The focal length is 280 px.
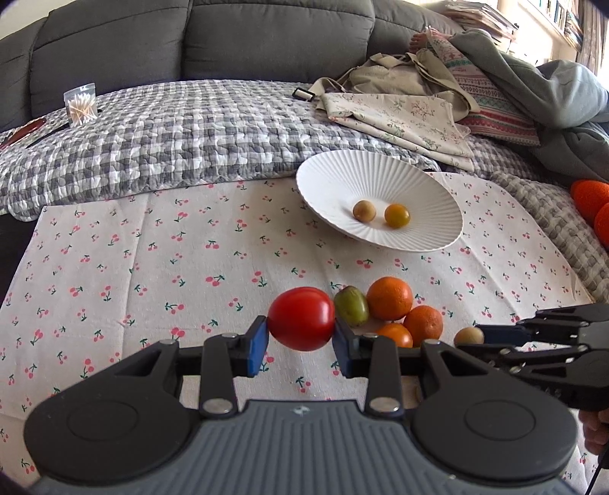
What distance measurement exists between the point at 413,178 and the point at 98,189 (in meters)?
0.455

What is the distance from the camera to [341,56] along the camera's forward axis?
705 mm

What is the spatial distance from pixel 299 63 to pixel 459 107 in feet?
1.525

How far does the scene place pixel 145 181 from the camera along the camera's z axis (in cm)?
33.1

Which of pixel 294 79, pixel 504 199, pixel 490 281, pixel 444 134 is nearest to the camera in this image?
pixel 490 281

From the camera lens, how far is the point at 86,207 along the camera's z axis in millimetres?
308

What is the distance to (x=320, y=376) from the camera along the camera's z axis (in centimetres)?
20.4

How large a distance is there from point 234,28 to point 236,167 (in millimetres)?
611

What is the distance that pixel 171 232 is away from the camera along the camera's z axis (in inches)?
11.82

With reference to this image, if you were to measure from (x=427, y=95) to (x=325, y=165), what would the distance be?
0.469 metres

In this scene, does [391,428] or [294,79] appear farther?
[294,79]

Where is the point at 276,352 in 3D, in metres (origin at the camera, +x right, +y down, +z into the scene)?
(-0.019, 0.077, 0.217)

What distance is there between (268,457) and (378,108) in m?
0.650

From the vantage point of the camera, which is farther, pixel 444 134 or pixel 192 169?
pixel 444 134

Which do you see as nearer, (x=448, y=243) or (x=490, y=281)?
(x=448, y=243)

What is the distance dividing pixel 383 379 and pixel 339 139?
0.416 metres

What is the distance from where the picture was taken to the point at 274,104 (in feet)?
1.634

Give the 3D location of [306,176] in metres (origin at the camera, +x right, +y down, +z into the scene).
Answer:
(0.007, -0.098, 0.339)

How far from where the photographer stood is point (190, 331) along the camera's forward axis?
0.220 meters

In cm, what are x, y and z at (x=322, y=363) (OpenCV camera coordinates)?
(1.8, 8.5, 21.2)

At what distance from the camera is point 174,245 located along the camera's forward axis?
0.286 metres

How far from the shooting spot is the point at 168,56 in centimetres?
61.9

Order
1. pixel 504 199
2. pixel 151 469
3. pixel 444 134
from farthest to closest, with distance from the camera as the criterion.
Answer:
pixel 444 134
pixel 504 199
pixel 151 469
